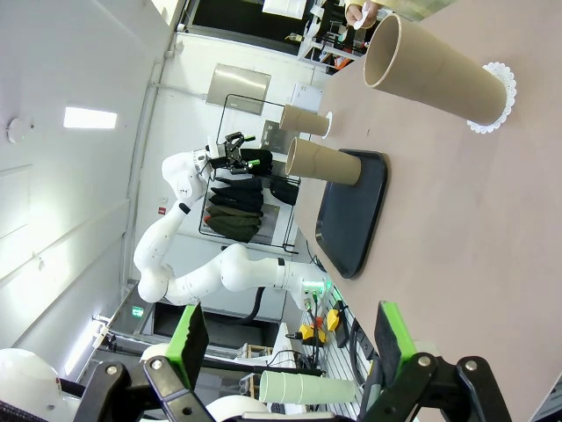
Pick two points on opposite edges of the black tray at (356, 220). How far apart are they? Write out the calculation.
Real size: about 26.7 cm
Edge pixels: (333, 266), (366, 151)
Size in the image = sqrt((366 - 333)^2 + (266 - 151)^2) = 120 px
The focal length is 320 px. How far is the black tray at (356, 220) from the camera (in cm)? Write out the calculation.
Depth = focal length * real size / size in the image = 320 * 26.7 / 120 = 71.2 cm
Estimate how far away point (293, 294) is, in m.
1.179
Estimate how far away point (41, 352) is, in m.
2.240
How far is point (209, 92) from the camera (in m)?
4.051
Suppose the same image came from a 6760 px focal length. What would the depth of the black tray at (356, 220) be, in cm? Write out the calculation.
Depth = focal length * real size / size in the image = 6760 * 26.7 / 120 = 1504.1 cm
